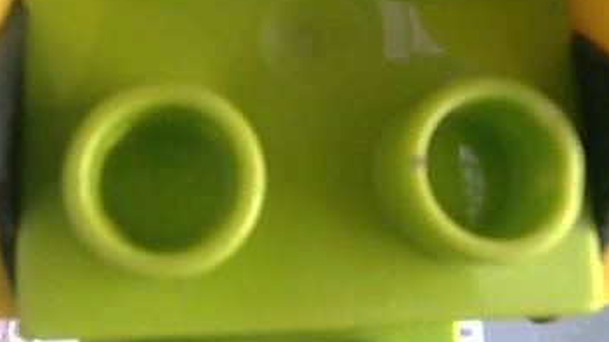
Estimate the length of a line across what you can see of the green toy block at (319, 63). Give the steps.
True size: about 3.3 cm
Opposite edges: (26, 63), (569, 63)
Apparent size = 569 - 26 = 543 px
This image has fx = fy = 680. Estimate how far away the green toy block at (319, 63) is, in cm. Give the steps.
Distance = focal length * true size / apparent size = 680 * 3.3 / 543 = 4.1 cm
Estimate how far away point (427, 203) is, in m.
0.035
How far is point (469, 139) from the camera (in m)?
0.039
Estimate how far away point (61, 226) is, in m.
0.037
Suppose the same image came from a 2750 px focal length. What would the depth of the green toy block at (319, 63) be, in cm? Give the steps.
Distance = focal length * true size / apparent size = 2750 * 3.3 / 543 = 16.7 cm
